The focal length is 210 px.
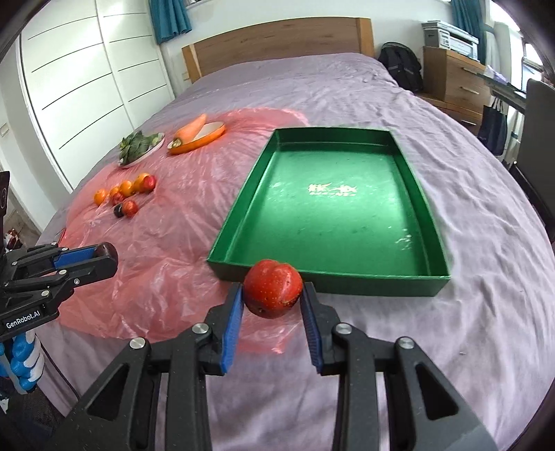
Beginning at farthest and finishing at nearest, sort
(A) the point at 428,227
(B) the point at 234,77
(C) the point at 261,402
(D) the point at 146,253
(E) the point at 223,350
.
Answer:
(B) the point at 234,77
(D) the point at 146,253
(A) the point at 428,227
(C) the point at 261,402
(E) the point at 223,350

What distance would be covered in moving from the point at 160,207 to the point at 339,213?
26.7 cm

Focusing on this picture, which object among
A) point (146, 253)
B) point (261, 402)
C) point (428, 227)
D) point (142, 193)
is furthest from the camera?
point (142, 193)

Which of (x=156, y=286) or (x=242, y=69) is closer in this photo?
(x=156, y=286)

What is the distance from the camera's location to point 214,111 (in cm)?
68.0

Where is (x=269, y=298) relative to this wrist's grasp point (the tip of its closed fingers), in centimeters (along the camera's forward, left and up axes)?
(-2.4, 0.2, 0.4)

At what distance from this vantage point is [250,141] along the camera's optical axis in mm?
414

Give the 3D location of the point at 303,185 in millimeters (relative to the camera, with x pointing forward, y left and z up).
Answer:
(290, -45, 66)

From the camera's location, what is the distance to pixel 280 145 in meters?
0.39

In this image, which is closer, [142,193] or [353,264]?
[353,264]

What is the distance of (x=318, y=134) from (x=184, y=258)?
0.31 m

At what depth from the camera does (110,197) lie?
15.78 inches

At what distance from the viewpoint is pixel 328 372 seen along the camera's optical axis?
0.07 meters

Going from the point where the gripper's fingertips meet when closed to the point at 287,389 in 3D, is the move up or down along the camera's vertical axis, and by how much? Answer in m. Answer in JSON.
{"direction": "down", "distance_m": 0.078}

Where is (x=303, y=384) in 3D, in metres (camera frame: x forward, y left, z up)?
(0.127, -0.024, -0.111)

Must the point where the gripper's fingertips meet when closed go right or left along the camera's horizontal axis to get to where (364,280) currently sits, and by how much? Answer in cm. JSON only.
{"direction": "right", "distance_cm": 7.3}

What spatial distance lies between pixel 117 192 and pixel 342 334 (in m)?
0.52

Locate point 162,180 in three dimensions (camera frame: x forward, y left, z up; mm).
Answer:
(372, 211, 103)

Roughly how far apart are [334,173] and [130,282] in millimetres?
318

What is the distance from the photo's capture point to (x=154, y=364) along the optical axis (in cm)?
6.1

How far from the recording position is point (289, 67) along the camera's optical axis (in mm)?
1006

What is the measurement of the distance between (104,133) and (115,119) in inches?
5.78

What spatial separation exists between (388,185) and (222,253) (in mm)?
236

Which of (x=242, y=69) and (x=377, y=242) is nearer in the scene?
(x=377, y=242)

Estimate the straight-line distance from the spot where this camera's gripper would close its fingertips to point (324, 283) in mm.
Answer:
62

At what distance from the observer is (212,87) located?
1119mm

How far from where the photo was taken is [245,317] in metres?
0.16
